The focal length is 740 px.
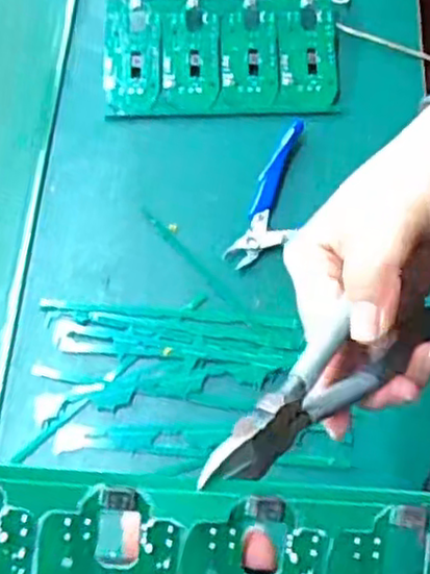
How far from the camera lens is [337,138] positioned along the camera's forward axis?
0.57m

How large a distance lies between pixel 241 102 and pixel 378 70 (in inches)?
4.74

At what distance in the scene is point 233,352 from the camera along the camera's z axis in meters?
0.51

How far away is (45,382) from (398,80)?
14.44 inches

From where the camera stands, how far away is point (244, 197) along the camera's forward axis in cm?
55.6

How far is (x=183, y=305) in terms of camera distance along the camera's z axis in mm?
519

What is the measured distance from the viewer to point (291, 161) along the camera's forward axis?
1.819 ft

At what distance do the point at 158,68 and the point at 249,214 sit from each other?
5.67 inches

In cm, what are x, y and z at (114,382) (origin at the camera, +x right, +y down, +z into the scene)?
(-6.8, 6.4, 50.1)

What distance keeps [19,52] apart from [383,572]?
51.1cm

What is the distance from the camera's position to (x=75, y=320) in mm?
514

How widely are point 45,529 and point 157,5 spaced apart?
46.0 cm

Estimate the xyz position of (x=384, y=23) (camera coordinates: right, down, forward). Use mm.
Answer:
(148, -229, 626)

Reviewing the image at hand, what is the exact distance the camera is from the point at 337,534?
0.821 feet

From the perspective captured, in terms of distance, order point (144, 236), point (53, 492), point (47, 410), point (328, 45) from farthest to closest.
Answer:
point (328, 45)
point (144, 236)
point (47, 410)
point (53, 492)

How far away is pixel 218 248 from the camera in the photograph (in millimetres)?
535

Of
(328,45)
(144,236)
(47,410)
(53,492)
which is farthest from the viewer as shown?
(328,45)

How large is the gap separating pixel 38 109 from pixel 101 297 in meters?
0.18

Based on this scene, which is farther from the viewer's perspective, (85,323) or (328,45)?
(328,45)

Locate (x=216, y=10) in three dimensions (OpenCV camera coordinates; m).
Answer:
(0.001, -0.228, 0.595)

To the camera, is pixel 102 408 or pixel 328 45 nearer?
pixel 102 408

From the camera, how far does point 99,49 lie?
1.972 feet

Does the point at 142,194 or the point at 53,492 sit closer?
the point at 53,492
